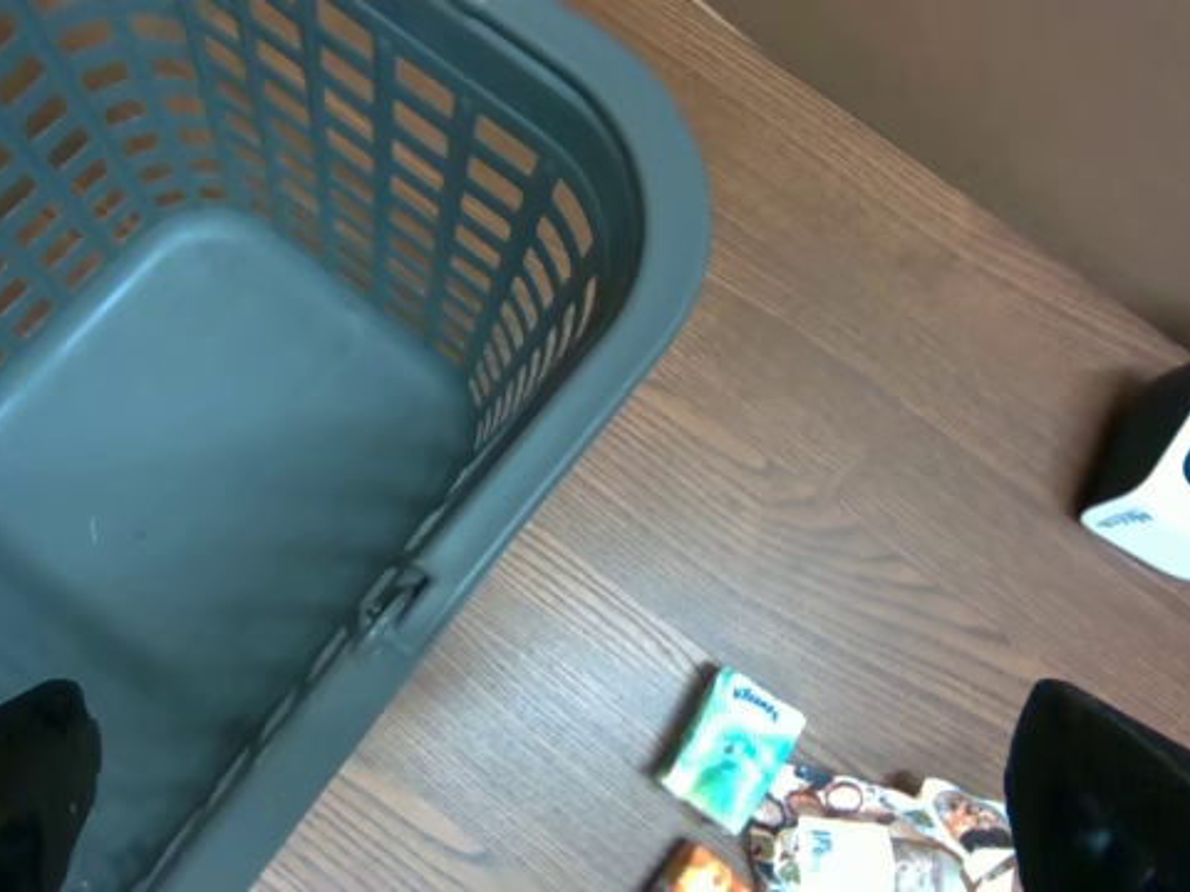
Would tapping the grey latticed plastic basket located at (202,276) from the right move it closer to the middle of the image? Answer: no
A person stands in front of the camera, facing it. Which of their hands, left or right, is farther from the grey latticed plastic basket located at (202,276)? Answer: left
